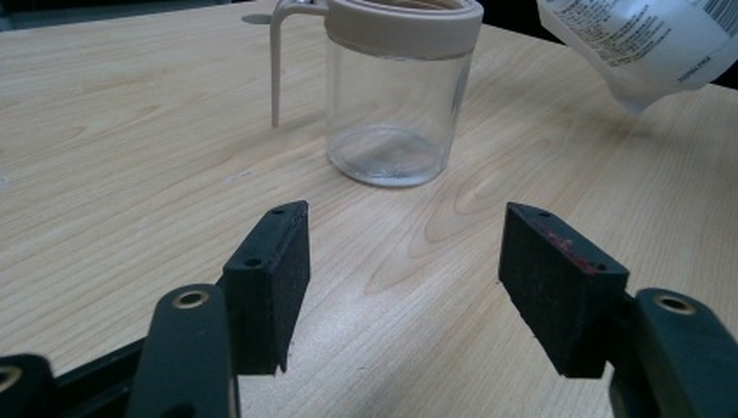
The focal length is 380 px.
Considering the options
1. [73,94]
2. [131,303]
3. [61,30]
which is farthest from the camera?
[61,30]

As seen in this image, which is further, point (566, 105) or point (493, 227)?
point (566, 105)

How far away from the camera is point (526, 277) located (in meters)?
0.09

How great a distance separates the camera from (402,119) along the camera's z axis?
195 mm

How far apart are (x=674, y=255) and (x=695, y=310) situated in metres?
0.17

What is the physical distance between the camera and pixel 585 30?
25.8cm

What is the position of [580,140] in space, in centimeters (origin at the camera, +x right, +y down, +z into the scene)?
(16.1, -5.3, 28.8)

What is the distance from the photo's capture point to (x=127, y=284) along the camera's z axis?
0.16 meters

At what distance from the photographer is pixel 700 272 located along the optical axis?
0.615ft

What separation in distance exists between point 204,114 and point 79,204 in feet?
0.36

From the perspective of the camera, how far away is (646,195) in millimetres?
237

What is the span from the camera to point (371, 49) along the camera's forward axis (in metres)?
0.17

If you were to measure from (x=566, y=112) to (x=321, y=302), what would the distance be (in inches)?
11.10

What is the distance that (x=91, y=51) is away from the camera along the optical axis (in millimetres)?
346

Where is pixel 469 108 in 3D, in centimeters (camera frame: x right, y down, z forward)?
(8.3, -8.4, 31.6)

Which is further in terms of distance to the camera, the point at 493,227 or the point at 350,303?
the point at 493,227

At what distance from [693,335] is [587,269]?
0.057ft
